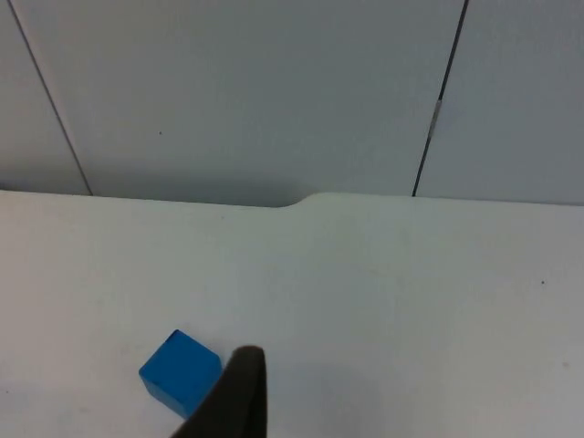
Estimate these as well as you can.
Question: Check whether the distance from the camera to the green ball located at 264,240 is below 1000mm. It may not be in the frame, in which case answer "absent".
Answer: absent

Question: How much distance separates the camera from the spot at pixel 392,145? Use a full sentence.
Answer: The depth at the spot at pixel 392,145 is 604mm.

Question: Find the distance between the table located at 411,302 and the camera. Use a full sentence. It may not be in the frame, in which case answer "absent".
Answer: The depth at the table located at 411,302 is 580mm.

Question: What's the range from the camera to the spot at pixel 15,288? Use a full sentence.
Answer: The spot at pixel 15,288 has a depth from the camera of 593mm.

